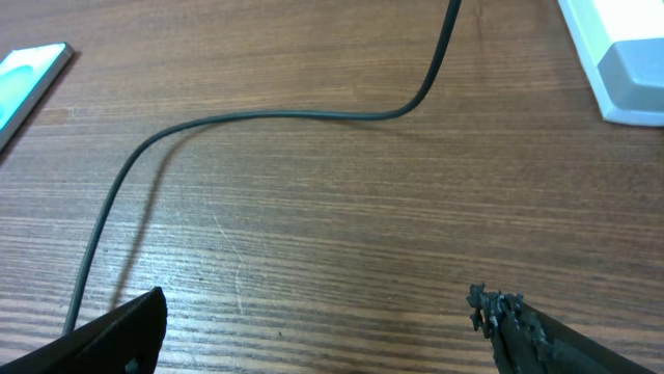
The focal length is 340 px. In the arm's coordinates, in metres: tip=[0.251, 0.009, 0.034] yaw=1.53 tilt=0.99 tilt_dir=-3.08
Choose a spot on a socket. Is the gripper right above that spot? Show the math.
Socket: at (617, 52)
Where the gripper would land: (348, 336)
Error right in the image ≈ 0.132 m
Error up in the image ≈ 0.115 m
Image right, in the arm's axes = (cos(yaw), sin(yaw)) = (cos(1.53), sin(1.53)) = (0.041, 0.999)
Image up, in the arm's axes = (-sin(yaw), cos(yaw)) = (-0.999, 0.041)
Move = error right × image right + error up × image up = 0.132 × (0.041, 0.999) + 0.115 × (-0.999, 0.041) = (-0.109, 0.137) m
Goal = tip + move = (0.251, 0.009) + (-0.109, 0.137) = (0.142, 0.146) m
Distance to move = √((-0.109)² + 0.137²) = 0.175 m
Lined up (within 0.02 m)? 0.175 ≥ 0.02, so no
